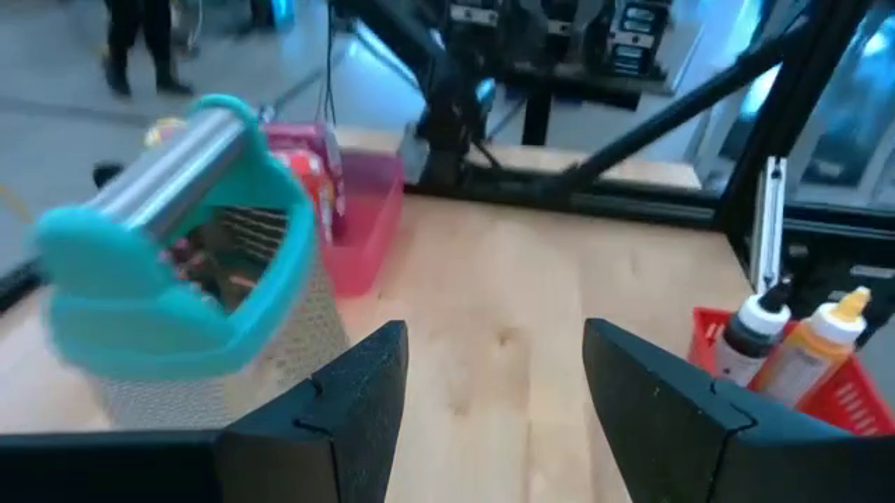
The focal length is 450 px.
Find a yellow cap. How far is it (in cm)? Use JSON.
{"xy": [846, 312], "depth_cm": 30.5}
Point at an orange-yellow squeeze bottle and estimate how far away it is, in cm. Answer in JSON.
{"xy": [815, 350], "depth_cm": 32.0}
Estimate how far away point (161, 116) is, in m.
2.748
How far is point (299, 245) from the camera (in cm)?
21.0
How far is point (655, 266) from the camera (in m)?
0.503
